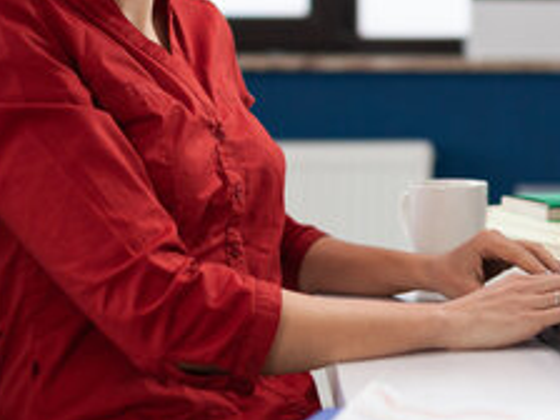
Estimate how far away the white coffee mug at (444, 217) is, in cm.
151.9
